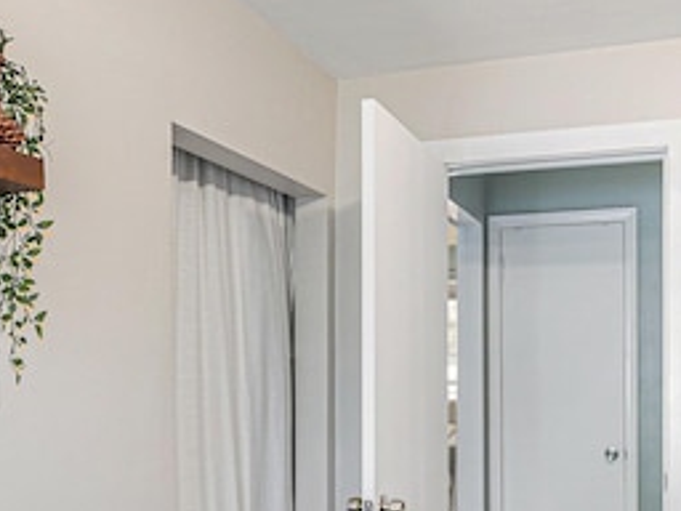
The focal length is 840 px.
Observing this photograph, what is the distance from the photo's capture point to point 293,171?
291 cm

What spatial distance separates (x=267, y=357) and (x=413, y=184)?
821mm

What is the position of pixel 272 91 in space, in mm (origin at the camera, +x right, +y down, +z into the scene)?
(-205, -506, 2796)

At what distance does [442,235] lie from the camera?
2.95m

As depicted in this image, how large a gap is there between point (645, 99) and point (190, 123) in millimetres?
1497

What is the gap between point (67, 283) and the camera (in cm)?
187

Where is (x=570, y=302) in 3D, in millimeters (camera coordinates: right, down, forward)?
(1151, 237, 4090)

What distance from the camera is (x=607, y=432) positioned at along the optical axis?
12.9 feet

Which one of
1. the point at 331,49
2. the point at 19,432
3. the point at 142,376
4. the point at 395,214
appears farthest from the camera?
the point at 331,49

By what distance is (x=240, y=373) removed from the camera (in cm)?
280

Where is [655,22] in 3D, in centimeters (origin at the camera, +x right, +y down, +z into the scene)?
(100, -72, 266)

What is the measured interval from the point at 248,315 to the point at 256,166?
1.65 feet

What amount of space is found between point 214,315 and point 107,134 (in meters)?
0.82

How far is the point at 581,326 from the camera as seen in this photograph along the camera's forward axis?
4.06 metres

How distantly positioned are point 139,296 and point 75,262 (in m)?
0.23

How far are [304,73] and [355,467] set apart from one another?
4.68 ft

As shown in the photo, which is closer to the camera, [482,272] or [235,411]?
[235,411]

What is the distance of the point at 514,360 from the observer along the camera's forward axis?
4.16 meters

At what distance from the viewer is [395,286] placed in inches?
96.3

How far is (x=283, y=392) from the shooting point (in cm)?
303

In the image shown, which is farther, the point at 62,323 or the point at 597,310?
the point at 597,310

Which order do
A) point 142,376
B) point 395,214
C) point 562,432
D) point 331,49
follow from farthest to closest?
point 562,432
point 331,49
point 395,214
point 142,376
